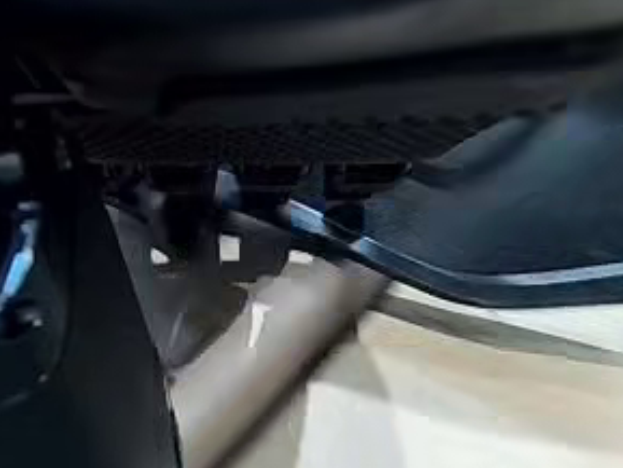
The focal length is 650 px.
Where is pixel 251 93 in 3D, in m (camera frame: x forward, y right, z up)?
(0.059, -0.006, 0.012)

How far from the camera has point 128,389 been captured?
0.073 meters

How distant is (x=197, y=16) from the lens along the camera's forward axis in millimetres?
52

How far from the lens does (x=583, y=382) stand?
0.209 meters

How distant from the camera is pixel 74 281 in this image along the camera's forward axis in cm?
6.2

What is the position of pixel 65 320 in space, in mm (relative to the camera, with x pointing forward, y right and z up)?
(60, -24, -8)

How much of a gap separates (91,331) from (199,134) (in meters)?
0.023

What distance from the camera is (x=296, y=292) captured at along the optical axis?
190 millimetres

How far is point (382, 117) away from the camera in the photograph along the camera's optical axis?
6.5 centimetres

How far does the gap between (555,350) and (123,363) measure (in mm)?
178

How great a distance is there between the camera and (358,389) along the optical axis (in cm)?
18.6

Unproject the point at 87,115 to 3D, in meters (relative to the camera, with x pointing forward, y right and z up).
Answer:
(0.061, -0.021, 0.011)

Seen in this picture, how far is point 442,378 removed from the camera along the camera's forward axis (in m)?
0.196

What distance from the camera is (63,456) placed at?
0.065m

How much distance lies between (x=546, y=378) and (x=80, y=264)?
0.576 feet
